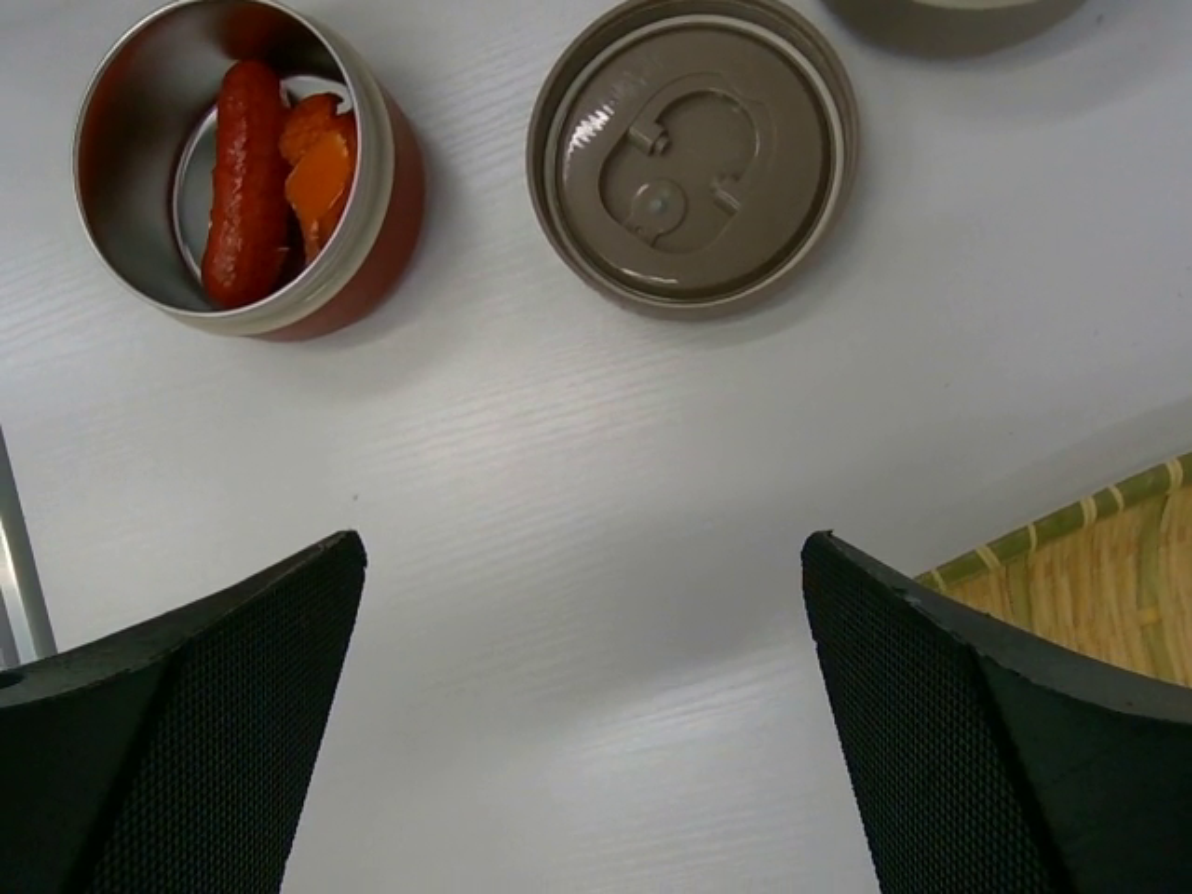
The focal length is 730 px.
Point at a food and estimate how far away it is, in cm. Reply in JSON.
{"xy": [246, 241], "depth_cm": 26.4}
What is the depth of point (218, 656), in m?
0.093
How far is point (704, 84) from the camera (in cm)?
26.3
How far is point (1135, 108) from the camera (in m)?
0.247
